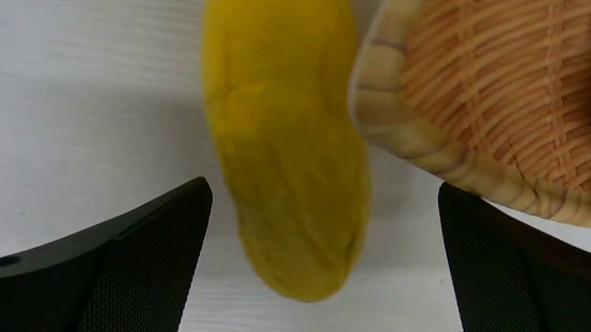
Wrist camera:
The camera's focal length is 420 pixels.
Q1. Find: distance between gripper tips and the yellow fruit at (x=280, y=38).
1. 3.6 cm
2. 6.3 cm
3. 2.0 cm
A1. 2

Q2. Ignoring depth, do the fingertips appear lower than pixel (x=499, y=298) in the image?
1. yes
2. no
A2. 2

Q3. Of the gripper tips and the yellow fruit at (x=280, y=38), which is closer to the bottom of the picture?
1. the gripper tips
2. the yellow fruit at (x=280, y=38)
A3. 1

